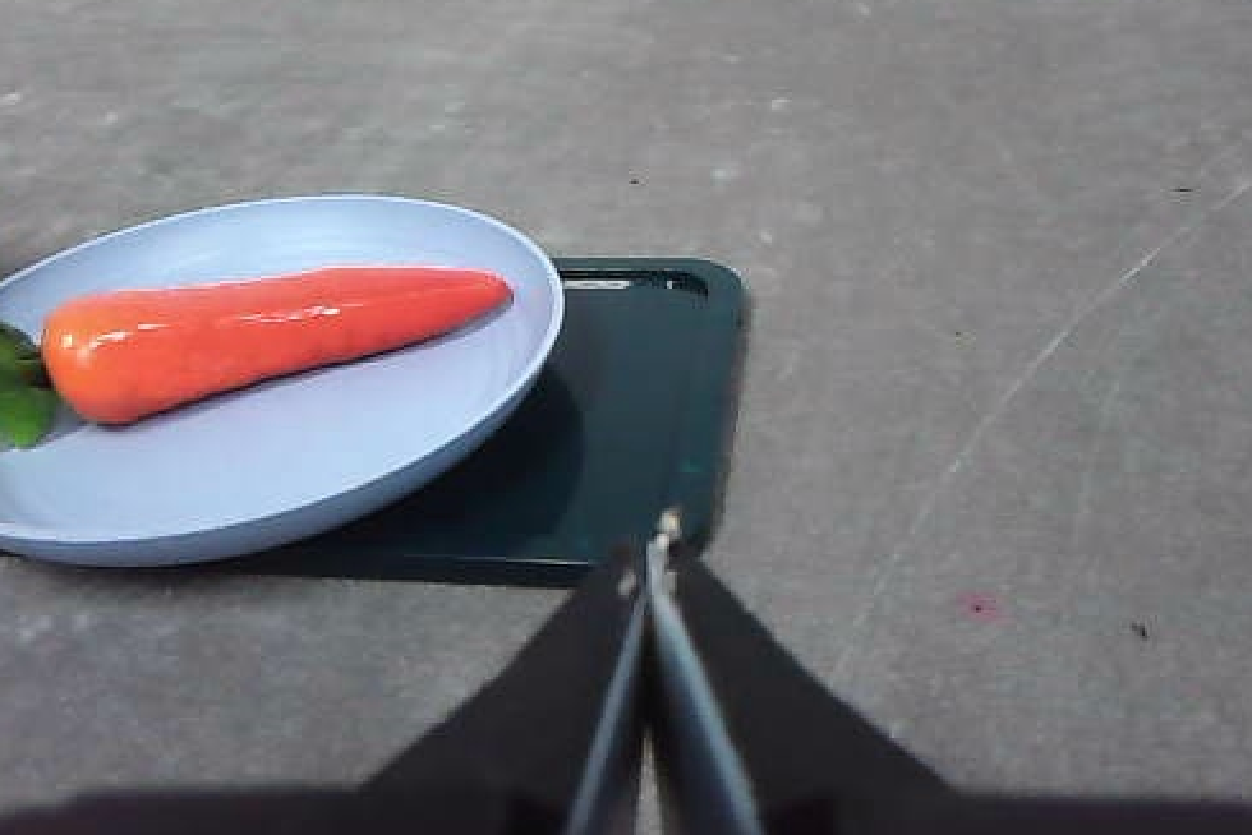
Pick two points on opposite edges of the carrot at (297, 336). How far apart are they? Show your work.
Physical size ≈ 12.7 cm
Endpoints: (46, 365), (475, 317)
Apparent size = √((475 − 46)² + (365 − 317)²) = 432 px
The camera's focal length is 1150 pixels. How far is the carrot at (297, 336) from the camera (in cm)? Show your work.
Distance = focal length × physical size ÷ apparent size = 1150 × 12.7 ÷ 432 = 33.8 cm
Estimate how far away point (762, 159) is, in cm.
51.9
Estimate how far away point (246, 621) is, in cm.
29.7
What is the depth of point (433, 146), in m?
0.556
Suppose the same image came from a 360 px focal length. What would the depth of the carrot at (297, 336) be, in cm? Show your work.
Distance = focal length × physical size ÷ apparent size = 360 × 12.7 ÷ 432 = 10.6 cm
